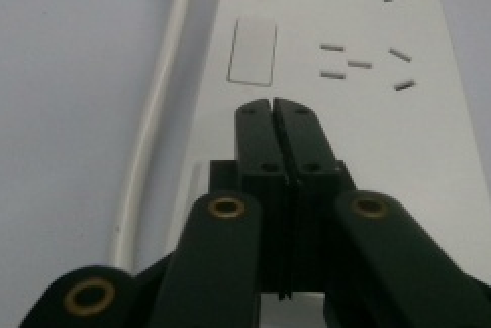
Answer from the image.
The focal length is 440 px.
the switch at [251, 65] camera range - 14 centimetres
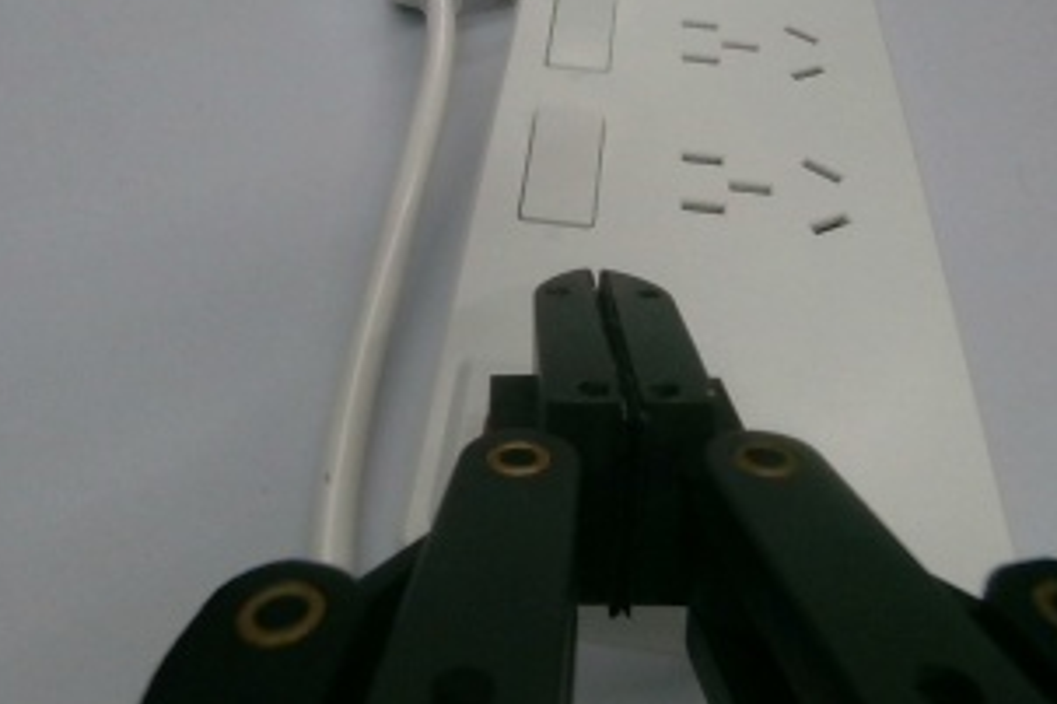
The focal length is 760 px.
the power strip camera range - 15 centimetres
